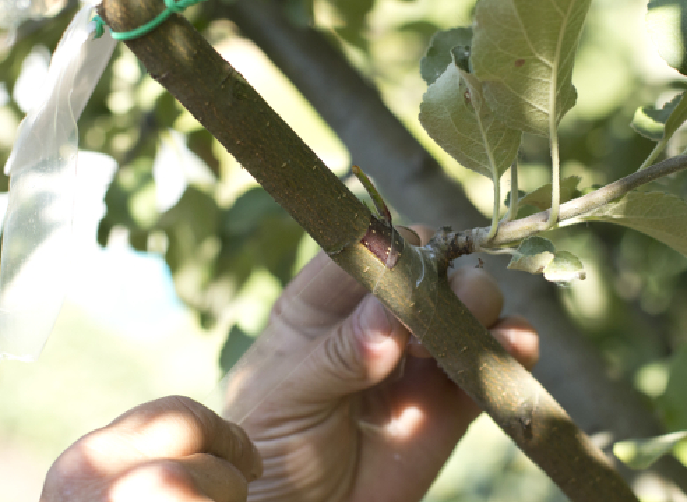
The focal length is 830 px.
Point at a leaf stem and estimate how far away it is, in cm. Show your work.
Position in the image: (555, 177)
Edge pixels: (549, 229), (552, 115)
Apparent size = √((552 - 549)² + (229 - 115)²) = 114 px
Physical size ≈ 4.7 cm
Depth = focal length · physical size / apparent size = 830 · 4.7 / 114 = 34.2 cm
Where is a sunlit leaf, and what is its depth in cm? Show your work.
Position in the image: (468, 124)
Edge pixels: (434, 82), (504, 170)
Apparent size = √((504 - 434)² + (170 - 82)²) = 112 px
Physical size ≈ 4.7 cm
Depth = focal length · physical size / apparent size = 830 · 4.7 / 112 = 34.8 cm
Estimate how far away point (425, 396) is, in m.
0.508
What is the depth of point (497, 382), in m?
0.382
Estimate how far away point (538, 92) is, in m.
0.323
